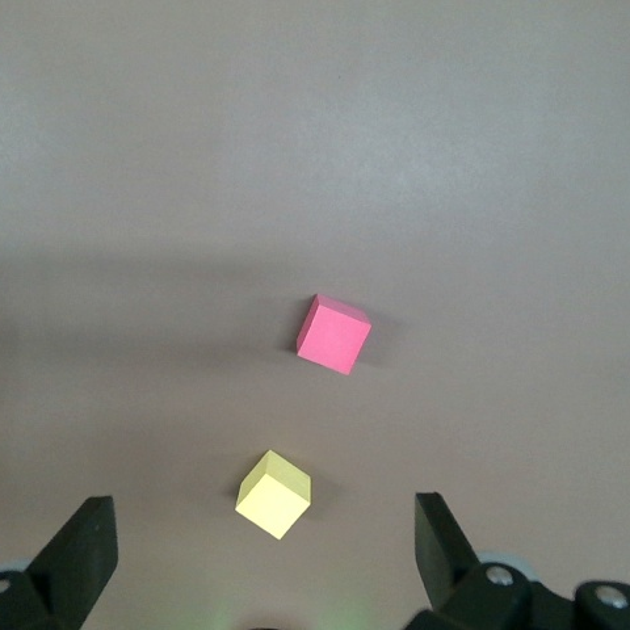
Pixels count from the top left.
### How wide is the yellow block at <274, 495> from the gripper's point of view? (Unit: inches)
Something like 3.0 in.

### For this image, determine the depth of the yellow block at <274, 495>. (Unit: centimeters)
The camera is 56.9 cm from the yellow block at <274, 495>.

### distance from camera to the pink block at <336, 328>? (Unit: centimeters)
Depth: 52.5 cm.

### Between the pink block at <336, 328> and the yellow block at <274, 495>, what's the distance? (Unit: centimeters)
Roughly 20.4 cm.

